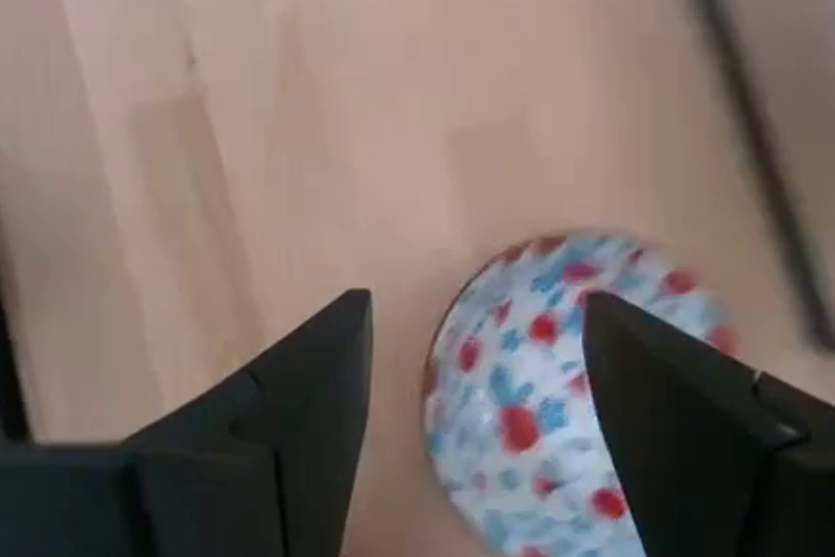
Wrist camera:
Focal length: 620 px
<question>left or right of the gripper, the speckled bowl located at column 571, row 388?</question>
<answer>Should be right.</answer>
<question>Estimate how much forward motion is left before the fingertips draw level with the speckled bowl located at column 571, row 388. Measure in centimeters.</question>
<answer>12.8 centimeters.</answer>
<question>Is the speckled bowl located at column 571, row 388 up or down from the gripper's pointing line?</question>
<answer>Go down.</answer>
